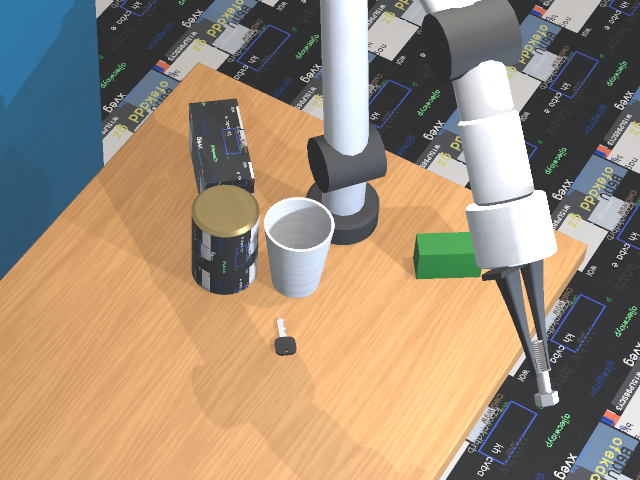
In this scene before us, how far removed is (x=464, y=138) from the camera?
176.2 centimetres

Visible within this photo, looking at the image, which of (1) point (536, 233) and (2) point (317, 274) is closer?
(1) point (536, 233)

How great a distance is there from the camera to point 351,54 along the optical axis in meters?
2.058

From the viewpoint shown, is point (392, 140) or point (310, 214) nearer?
point (310, 214)

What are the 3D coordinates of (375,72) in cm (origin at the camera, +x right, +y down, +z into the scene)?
(9.2, -27.9, 325.6)

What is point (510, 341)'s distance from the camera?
216.0cm

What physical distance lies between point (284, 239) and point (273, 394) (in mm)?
187

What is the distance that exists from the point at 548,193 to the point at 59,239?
1108mm

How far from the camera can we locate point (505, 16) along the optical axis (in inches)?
68.52

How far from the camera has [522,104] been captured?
3.227 metres

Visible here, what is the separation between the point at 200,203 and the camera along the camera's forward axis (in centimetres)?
211.9

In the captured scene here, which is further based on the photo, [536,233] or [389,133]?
[389,133]

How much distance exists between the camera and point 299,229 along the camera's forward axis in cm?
217.9

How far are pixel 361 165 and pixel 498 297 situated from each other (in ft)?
0.717

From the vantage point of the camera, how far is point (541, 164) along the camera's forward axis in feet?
10.320

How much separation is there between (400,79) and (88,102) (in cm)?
81.8

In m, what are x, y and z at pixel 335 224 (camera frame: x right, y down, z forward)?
(0.017, -0.017, 2.209)
